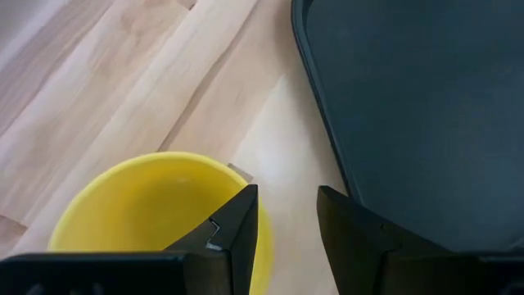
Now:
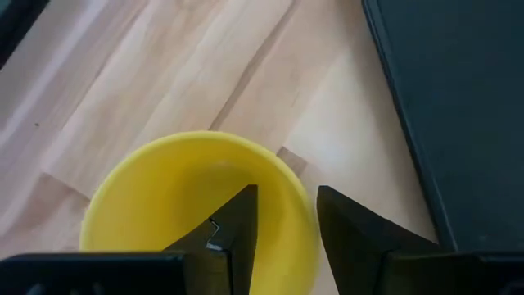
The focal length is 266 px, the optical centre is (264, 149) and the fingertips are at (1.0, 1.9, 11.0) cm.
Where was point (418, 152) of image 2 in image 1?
[343, 160]
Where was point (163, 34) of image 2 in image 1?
[110, 57]
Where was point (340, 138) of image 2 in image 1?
[280, 154]
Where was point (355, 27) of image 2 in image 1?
[291, 59]
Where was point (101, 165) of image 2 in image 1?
[39, 187]
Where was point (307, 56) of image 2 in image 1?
[250, 81]
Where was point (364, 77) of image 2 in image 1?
[299, 100]
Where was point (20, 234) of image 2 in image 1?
out of view
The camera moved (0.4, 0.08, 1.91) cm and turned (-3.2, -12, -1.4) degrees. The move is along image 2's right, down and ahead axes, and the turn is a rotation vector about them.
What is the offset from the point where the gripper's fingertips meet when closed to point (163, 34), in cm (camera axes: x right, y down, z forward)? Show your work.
Same point in image 1: (110, 57)
Lens distortion: small
Without the rotation = (110, 57) rotated by (3.2, 12, 1.4) degrees = (177, 46)
Shift in x = 177 - 163 = 14 px
Pixels from centre = 177 - 264 = -87 px
Depth = (focal length * move right - pixels from centre * move ahead) / shift = (266 * 0.4 - (-87) * 1.91) / 14 = (106.4 - (-166.17)) / 14 = 272.57 / 14 = 19.5 cm
Right of the camera = (x - centre x) * depth / focal length = (163 - 264) * 19.5 / 266 = -7.4 cm
Down from the camera = (y - centre y) * depth / focal length = (34 - 149) * 19.5 / 266 = -8.4 cm
From the fingertips = (right, down, depth) - fingertips = (-7.4, -8.4, 19.5) - (1.0, 1.9, 11.0) = (-8.4, -10.3, 8.5) cm
Between the fingers? no
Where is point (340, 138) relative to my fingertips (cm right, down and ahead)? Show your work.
Same point in image 1: (280, 154)
Lens distortion: small
Without the rotation = (280, 154) rotated by (3.2, 12, 1.4) degrees = (338, 140)
Shift in x = 338 - 340 = -2 px, too small to triangulate
Depth by eye ~ 20.3 cm
Right of the camera = (x - centre x) * depth / focal length = (340 - 264) * 20.3 / 266 = 5.8 cm
Down from the camera = (y - centre y) * depth / focal length = (138 - 149) * 20.3 / 266 = -0.8 cm
From the fingertips = (right, down, depth) - fingertips = (5.8, -0.8, 20.3) - (1.0, 1.9, 11.0) = (4.8, -2.7, 9.3) cm
Between the fingers? no
